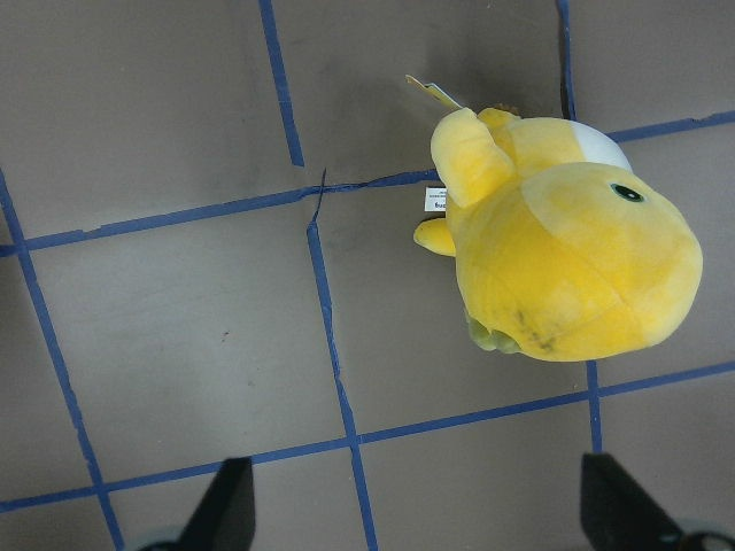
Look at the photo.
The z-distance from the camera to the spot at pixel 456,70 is 440 millimeters.
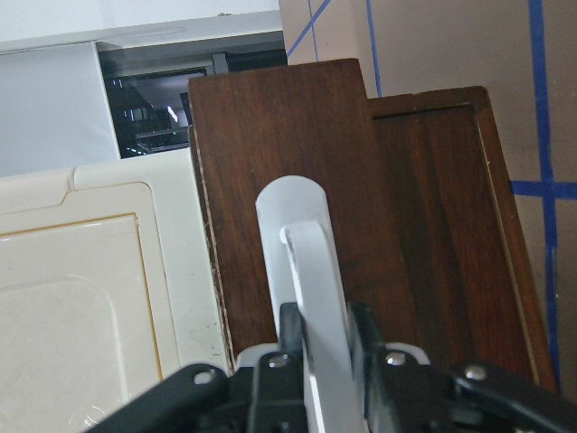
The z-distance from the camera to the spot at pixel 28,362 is 245 millimeters.
